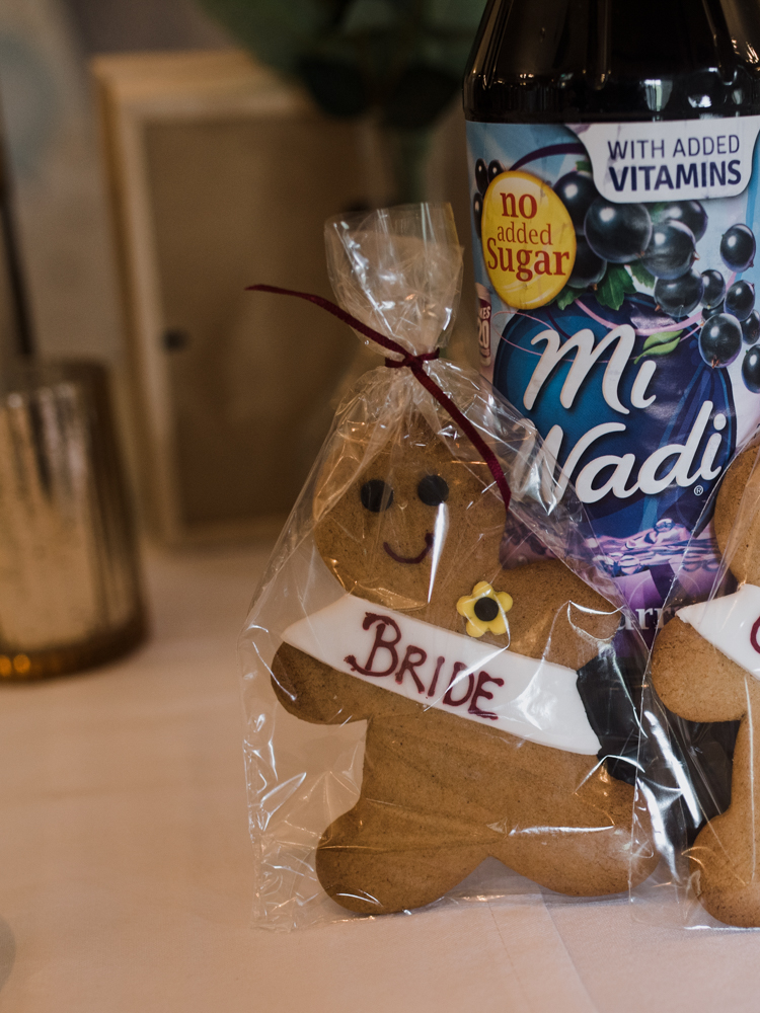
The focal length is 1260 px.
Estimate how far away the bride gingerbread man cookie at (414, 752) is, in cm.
46.1
